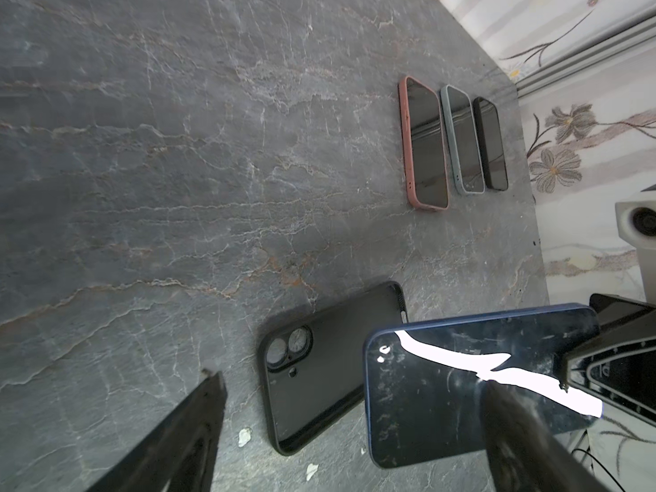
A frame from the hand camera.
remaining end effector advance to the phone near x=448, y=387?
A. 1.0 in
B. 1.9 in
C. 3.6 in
B.
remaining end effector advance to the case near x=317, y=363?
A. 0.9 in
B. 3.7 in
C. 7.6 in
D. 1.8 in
B.
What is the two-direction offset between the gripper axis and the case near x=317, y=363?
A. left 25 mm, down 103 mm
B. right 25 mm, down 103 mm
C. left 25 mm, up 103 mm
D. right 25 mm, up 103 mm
A.
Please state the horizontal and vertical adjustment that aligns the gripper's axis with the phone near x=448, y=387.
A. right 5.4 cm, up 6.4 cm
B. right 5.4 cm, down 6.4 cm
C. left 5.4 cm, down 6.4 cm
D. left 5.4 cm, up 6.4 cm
B.
